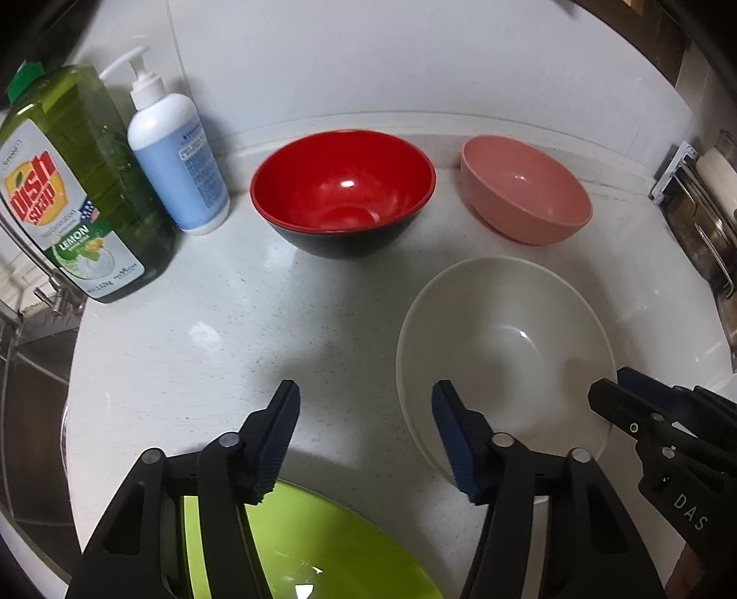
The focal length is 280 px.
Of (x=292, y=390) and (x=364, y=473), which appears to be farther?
(x=364, y=473)

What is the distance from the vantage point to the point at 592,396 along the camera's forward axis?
0.112m

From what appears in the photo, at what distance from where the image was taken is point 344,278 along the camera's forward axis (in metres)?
0.203

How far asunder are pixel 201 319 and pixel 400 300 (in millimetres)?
148

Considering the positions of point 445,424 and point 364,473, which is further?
point 364,473

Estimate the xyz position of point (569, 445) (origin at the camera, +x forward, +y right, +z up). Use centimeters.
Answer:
(11.5, 11.4, -7.4)

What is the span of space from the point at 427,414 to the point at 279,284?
13.8 cm

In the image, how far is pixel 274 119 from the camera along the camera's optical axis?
0.681ft

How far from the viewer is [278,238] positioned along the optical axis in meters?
0.222

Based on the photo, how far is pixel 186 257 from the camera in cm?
21.7

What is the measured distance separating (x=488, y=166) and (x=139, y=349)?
13.80 inches

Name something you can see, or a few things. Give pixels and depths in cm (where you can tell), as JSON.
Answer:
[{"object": "pink bowl", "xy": [525, 189], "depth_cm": 23.4}, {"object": "dish soap bottle", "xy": [78, 184]}, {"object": "pump bottle", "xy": [177, 156], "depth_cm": 15.0}, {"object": "green plate", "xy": [322, 548], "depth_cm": 10.5}, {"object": "red-and-black bowl", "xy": [343, 194], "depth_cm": 21.7}]

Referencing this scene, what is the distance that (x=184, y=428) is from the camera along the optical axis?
0.490 feet

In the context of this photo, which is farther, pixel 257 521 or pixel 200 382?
pixel 200 382

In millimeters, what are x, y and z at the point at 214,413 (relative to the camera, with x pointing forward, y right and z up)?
(156, -97, -64)

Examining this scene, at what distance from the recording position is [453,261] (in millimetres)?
210

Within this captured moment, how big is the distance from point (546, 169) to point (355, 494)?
322 mm

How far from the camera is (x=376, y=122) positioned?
22.7 centimetres
